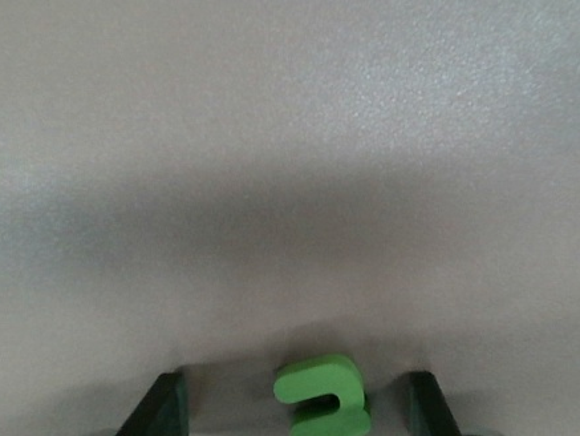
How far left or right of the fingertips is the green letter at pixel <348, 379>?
My estimate is 16 millimeters to the right.
